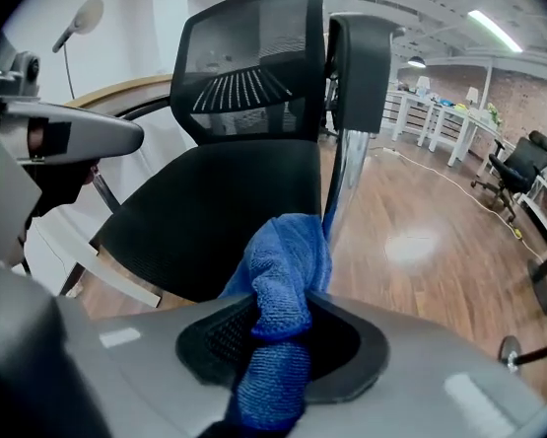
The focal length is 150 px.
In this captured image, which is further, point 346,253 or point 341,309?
point 346,253

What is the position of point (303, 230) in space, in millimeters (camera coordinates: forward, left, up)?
(128, -26, -10)

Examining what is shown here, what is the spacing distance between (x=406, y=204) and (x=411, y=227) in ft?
0.757

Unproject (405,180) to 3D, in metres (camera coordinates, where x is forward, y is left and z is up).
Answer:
(1.017, -1.162, 0.352)

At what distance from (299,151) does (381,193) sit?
901mm

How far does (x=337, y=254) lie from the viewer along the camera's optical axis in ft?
2.135

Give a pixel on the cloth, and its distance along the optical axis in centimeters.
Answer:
(279,265), 10.3 centimeters

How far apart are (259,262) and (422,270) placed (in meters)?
0.835

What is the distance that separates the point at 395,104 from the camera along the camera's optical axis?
80.93 inches

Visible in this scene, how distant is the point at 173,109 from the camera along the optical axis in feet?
1.305

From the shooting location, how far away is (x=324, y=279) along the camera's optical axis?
11.2cm

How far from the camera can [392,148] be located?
5.041 feet

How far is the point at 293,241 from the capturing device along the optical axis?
4.79 inches

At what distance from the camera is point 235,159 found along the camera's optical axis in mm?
389

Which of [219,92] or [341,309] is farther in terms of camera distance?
[219,92]

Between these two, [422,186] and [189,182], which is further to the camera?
[422,186]

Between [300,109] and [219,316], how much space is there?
0.445 metres

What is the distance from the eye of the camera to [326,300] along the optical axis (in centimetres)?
8.4
